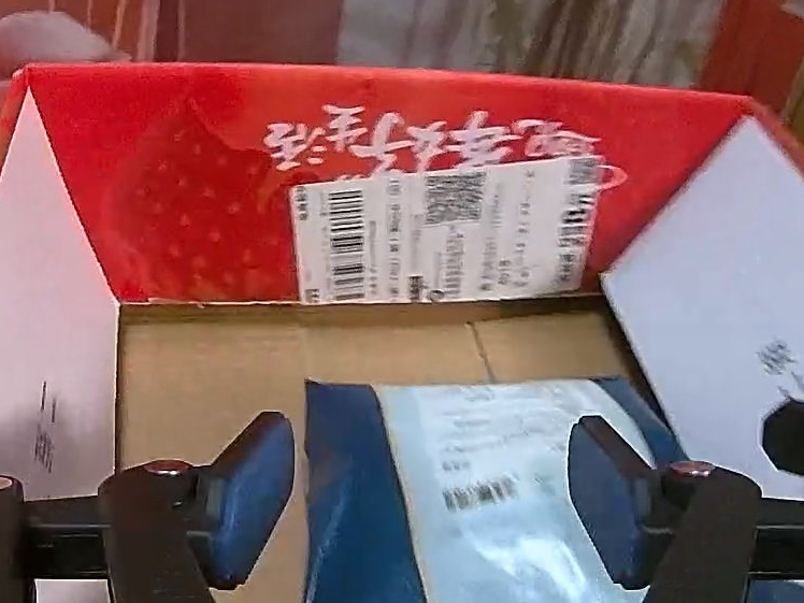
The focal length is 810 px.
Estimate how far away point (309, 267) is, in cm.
34.0
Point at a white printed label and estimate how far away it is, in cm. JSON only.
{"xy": [492, 230], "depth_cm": 35.1}
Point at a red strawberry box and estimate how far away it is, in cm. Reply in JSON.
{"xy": [182, 240], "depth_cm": 31.9}
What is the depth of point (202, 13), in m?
0.523
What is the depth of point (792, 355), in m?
0.292
